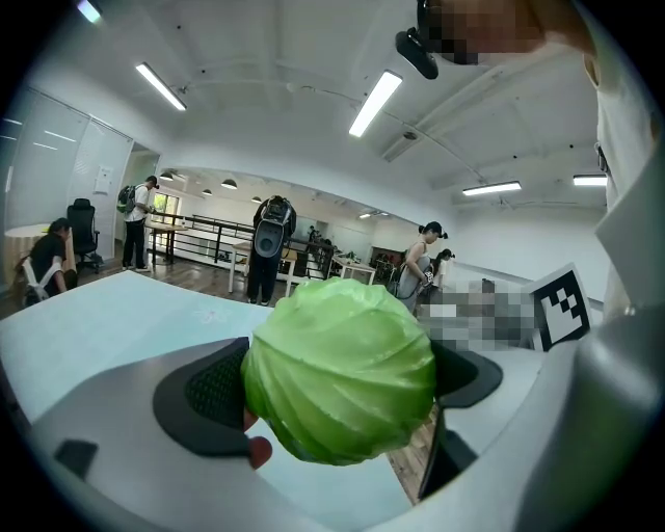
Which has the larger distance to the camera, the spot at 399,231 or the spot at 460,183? the spot at 399,231
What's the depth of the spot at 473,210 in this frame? 351 cm
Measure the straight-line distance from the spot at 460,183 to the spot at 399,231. 279 cm
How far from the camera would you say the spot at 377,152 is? 312 cm
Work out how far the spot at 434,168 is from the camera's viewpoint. 301 cm
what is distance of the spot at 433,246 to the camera 476 cm
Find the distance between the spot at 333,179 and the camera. 304 cm
